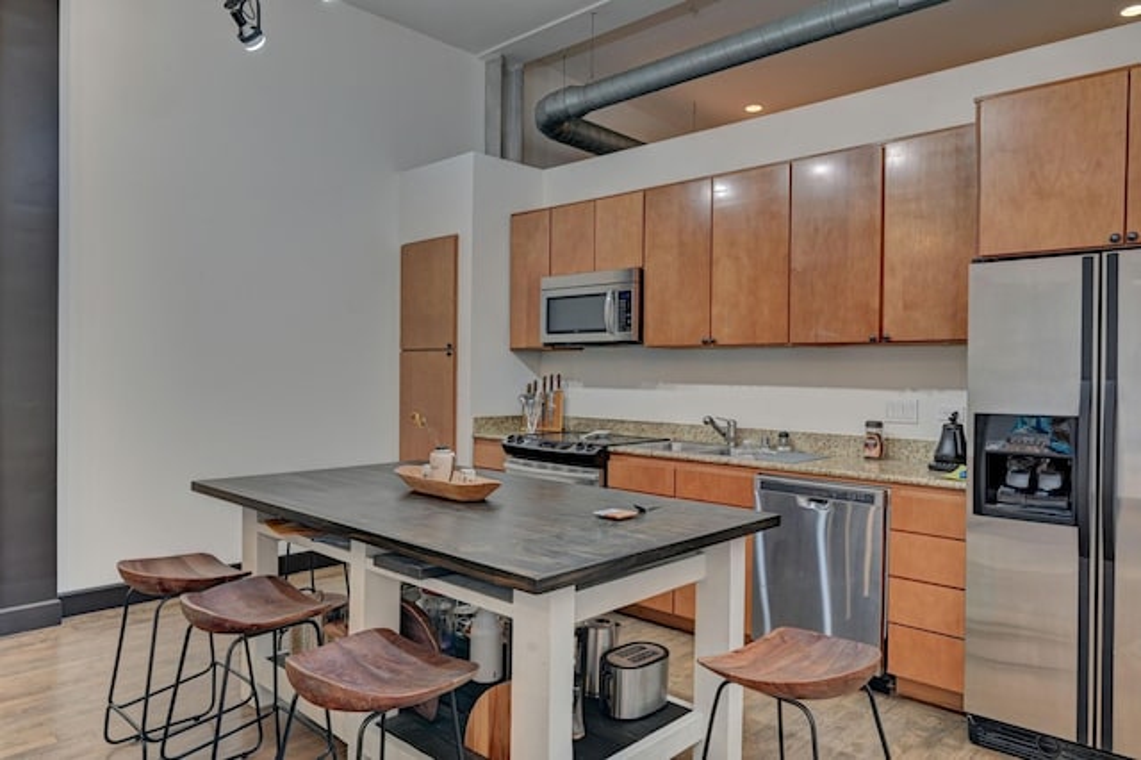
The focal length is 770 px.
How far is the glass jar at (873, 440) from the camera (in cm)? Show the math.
Opposite edges: (873, 420), (873, 459)
Real span ≈ 18.6 cm
Apparent span = 459 - 420 = 39 px
Distance from the camera = focal length · real span / apparent span = 770 · 18.6 / 39 = 367.2 cm
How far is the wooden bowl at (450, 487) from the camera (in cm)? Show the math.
Opposite edges: (395, 470), (497, 489)
Real span ≈ 33.4 cm
Apparent span = √((497 - 395)² + (489 - 470)²) = 104 px
Distance from the camera = focal length · real span / apparent span = 770 · 33.4 / 104 = 247.3 cm
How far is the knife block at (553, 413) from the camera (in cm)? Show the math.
Opposite edges: (553, 390), (552, 432)
Real span ≈ 27.9 cm
Apparent span = √((553 - 552)² + (432 - 390)²) = 42 px
Distance from the camera = focal length · real span / apparent span = 770 · 27.9 / 42 = 511.5 cm
